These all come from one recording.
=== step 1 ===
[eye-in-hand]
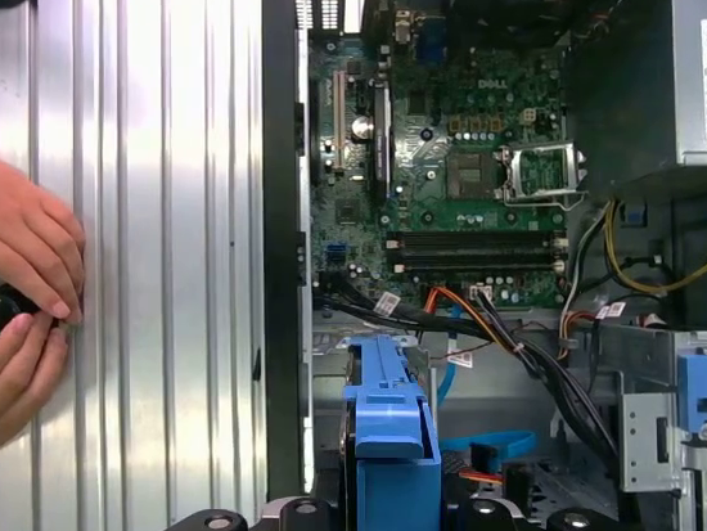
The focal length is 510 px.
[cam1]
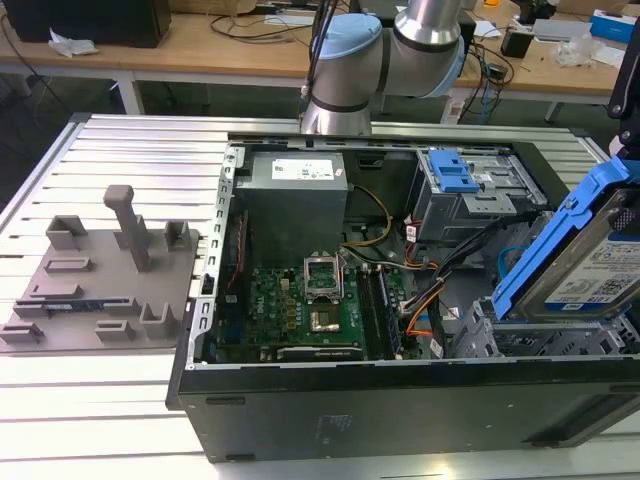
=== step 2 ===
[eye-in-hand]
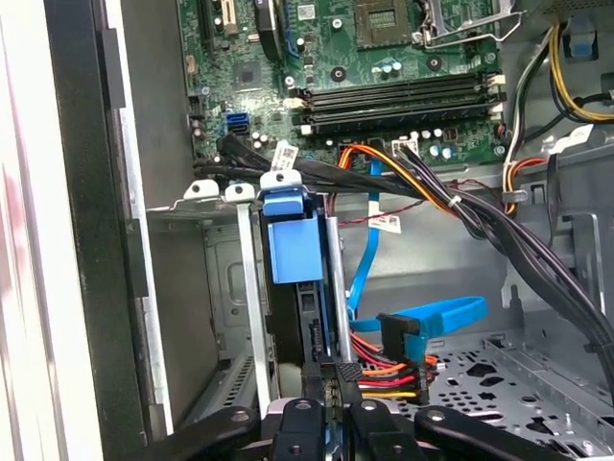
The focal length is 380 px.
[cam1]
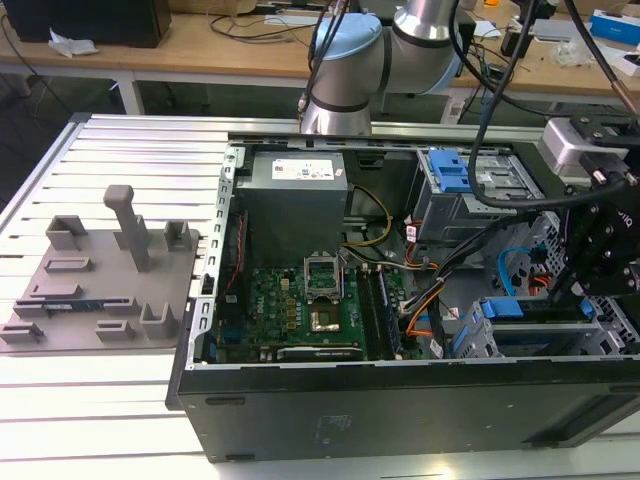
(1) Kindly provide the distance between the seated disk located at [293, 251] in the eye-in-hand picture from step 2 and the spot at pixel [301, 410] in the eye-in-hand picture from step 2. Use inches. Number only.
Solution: 2.7
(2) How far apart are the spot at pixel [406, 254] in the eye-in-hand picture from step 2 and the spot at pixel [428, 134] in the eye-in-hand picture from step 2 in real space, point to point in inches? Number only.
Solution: 3.8
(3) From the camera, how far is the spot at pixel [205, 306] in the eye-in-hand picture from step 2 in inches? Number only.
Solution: 11.6
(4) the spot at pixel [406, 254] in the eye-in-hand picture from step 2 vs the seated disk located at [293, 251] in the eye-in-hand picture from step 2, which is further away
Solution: spot at pixel [406, 254] in the eye-in-hand picture from step 2
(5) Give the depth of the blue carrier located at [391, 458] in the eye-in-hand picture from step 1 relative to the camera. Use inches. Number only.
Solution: 5.0
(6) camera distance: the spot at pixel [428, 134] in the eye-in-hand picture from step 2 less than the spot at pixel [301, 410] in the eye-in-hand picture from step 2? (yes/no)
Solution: No.
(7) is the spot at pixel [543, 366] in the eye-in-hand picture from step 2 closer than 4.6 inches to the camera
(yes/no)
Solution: No.
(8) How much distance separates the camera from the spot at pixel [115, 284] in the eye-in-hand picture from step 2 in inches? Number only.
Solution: 5.8
